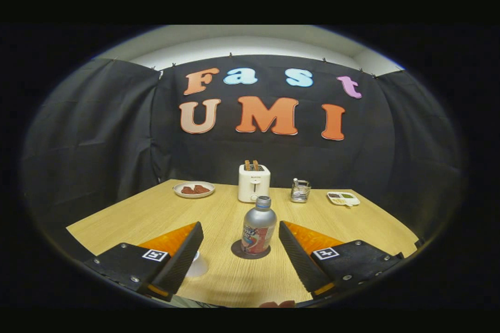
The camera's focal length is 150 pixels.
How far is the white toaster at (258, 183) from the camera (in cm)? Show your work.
Actual size ≈ 13.8 cm
Opposite edges: (238, 183), (269, 183)
Size in pixels = 269 - 238 = 31 px
Distance from the camera = focal length × actual size / size in pixels = 150 × 13.8 / 31 = 66.8 cm
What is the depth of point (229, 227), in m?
0.492
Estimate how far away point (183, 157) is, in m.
1.006
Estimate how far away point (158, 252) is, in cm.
7.3
